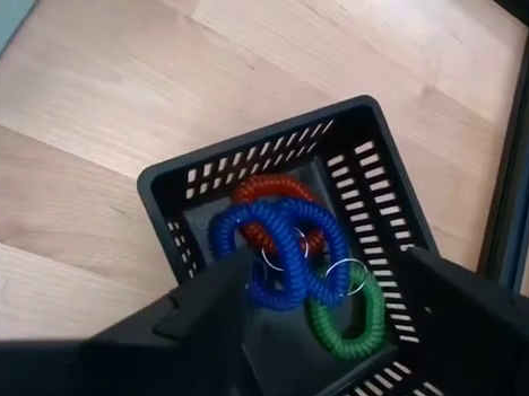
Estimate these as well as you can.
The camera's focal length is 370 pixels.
Lining up the fingers on the green coil seen at [348, 349] means moving them 1.7 cm to the right and 9.0 cm down.
For the fingertips to be even with the green coil seen at [348, 349], the arm must advance 6.3 cm.
